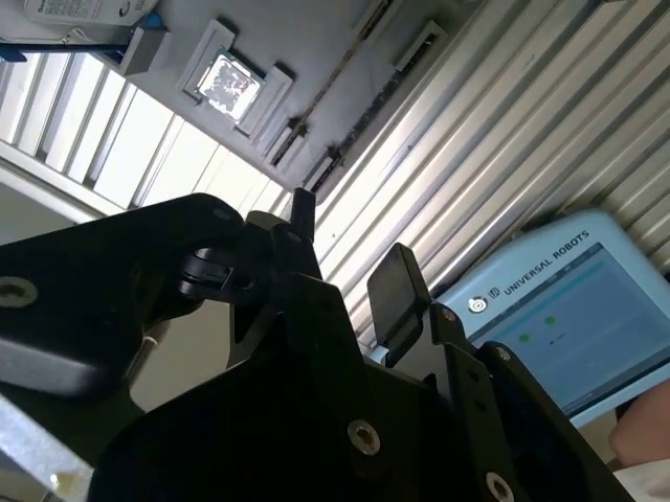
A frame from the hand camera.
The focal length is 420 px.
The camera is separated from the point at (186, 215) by 100 mm.
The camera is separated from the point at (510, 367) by 105 mm.
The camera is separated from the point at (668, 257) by 372 mm.
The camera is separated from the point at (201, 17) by 277 mm.
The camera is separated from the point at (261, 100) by 295 mm.
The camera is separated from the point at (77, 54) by 297 mm.
